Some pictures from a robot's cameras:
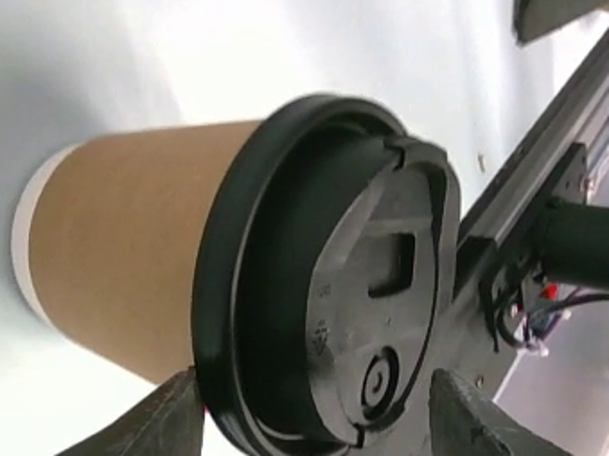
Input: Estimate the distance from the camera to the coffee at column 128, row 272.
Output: 162mm
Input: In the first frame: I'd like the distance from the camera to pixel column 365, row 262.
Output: 152mm
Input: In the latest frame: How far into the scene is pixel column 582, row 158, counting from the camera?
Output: 586mm
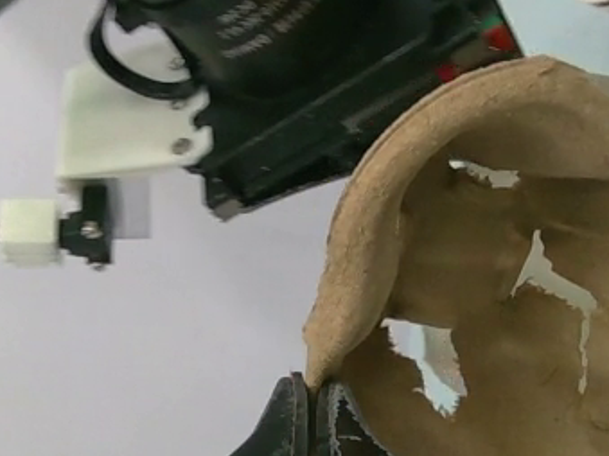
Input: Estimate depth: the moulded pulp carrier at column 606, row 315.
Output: 170mm
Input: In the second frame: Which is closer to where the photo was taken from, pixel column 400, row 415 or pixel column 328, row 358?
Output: Pixel column 328, row 358
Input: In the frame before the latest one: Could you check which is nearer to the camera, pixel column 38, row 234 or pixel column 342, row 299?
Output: Pixel column 342, row 299
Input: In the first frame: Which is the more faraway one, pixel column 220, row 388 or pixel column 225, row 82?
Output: Pixel column 225, row 82
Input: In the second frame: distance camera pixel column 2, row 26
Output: 664mm
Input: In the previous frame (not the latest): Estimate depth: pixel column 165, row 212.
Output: 157mm
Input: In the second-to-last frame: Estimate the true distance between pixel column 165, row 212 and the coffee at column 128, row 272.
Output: 17mm
